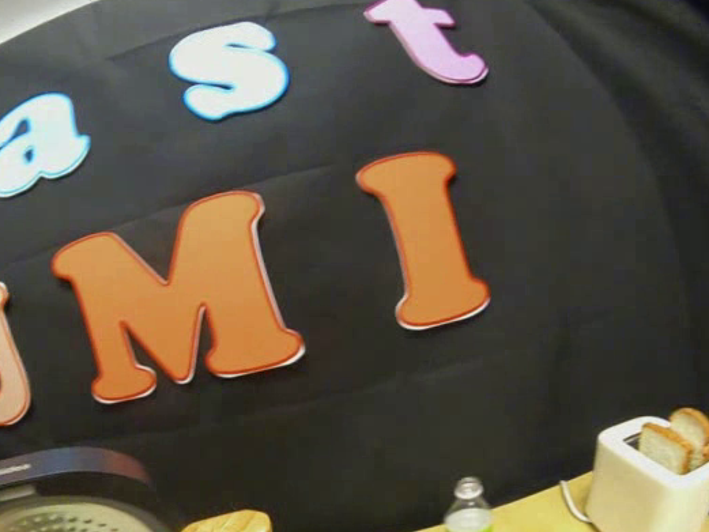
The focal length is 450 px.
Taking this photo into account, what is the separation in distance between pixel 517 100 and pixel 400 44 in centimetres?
25.0

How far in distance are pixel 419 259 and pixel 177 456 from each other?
0.552 metres

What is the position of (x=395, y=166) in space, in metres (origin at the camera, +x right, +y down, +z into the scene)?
(0.077, -0.189, 0.723)

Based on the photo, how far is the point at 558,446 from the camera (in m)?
0.715

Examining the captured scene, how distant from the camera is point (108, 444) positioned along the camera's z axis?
605mm

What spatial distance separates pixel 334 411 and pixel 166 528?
16.66 inches

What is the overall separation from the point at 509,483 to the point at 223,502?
0.536m

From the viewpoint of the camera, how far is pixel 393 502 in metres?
0.660

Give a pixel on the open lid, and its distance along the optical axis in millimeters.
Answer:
(44,529), 209 millimeters

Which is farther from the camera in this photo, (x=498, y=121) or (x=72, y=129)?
(x=498, y=121)

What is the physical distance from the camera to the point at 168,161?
2.204 feet

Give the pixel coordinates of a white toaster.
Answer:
[648, 495]

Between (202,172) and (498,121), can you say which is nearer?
(202,172)

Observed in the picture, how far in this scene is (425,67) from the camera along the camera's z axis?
76.1cm

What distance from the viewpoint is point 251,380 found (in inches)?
25.58

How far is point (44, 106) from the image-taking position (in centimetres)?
65.6

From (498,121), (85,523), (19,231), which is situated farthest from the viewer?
(498,121)

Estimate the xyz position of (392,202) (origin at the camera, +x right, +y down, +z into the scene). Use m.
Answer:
(0.067, -0.119, 0.714)

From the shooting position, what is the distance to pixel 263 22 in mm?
734
